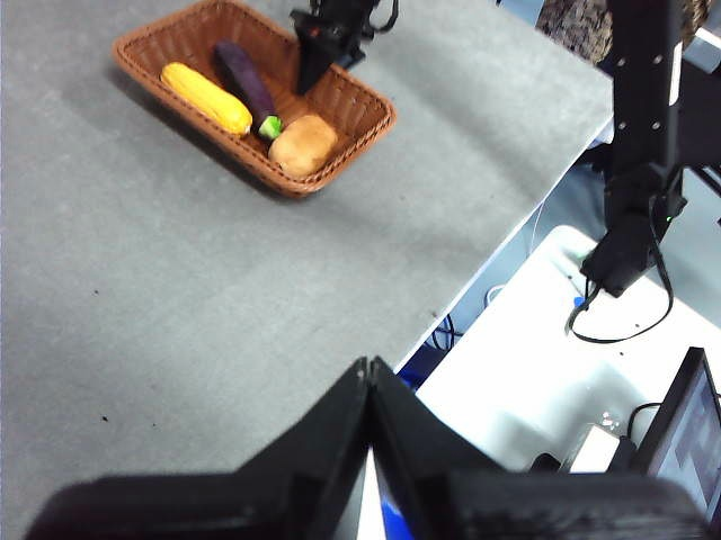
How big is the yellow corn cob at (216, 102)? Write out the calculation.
Real size ≈ 11.3 cm
Opposite edges: (166, 66), (249, 126)
Size in the image = √((249 − 166)² + (126 − 66)²) = 102 px
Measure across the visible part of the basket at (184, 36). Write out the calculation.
Real size ≈ 27.7 cm
Opposite edges: (152, 22), (352, 159)
Size in the image = √((352 − 152)² + (159 − 22)²) = 242 px
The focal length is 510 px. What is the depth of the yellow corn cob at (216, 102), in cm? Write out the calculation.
Distance = focal length × real size / size in the image = 510 × 11.3 / 102 = 56.5 cm
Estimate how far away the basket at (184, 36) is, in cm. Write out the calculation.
Distance = focal length × real size / size in the image = 510 × 27.7 / 242 = 58.4 cm
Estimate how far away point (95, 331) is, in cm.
45.2
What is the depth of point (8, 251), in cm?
47.3
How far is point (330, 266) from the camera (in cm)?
54.2
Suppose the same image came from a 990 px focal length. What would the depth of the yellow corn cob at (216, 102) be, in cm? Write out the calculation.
Distance = focal length × real size / size in the image = 990 × 11.3 / 102 = 109.7 cm
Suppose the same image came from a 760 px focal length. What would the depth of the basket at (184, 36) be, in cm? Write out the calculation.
Distance = focal length × real size / size in the image = 760 × 27.7 / 242 = 87.0 cm
